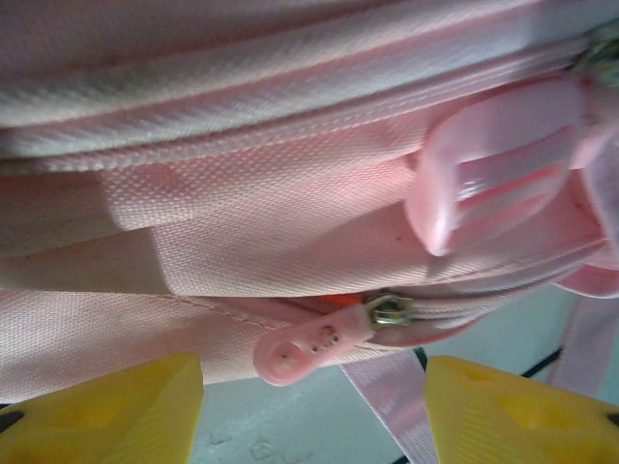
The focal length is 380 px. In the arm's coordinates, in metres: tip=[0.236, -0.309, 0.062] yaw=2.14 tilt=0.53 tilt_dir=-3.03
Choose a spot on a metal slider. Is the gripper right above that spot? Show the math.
Metal slider: pixel (389, 310)
Where the gripper would land: (310, 369)
Error right in the image ~ 0.021 m
Error up in the image ~ 0.014 m
Image right, in the arm's axes = (cos(yaw), sin(yaw)) = (cos(2.14), sin(2.14)) = (-0.539, 0.842)
Image up, in the arm's axes = (-sin(yaw), cos(yaw)) = (-0.842, -0.539)
Move = error right * image right + error up * image up = 0.021 * (-0.539, 0.842) + 0.014 * (-0.842, -0.539) = (-0.023, 0.010) m
Goal = tip + move = (0.236, -0.309) + (-0.023, 0.010) = (0.213, -0.299) m
Length of the move = sqrt((-0.023)**2 + 0.010**2) = 0.025 m
Lined up (within 0.02 m)? 0.025 >= 0.02, so no
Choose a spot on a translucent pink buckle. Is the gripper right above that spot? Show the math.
Translucent pink buckle: pixel (488, 165)
Where the gripper would land: (310, 369)
Error right in the image ~ 0.025 m
Error up in the image ~ 0.046 m
Image right, in the arm's axes = (cos(yaw), sin(yaw)) = (cos(2.14), sin(2.14)) = (-0.539, 0.842)
Image up, in the arm's axes = (-sin(yaw), cos(yaw)) = (-0.842, -0.539)
Move = error right * image right + error up * image up = 0.025 * (-0.539, 0.842) + 0.046 * (-0.842, -0.539) = (-0.052, -0.004) m
Goal = tip + move = (0.236, -0.309) + (-0.052, -0.004) = (0.184, -0.313) m
Length of the move = sqrt((-0.052)**2 + (-0.004)**2) = 0.052 m
Lined up (within 0.02 m)? 0.052 >= 0.02, so no
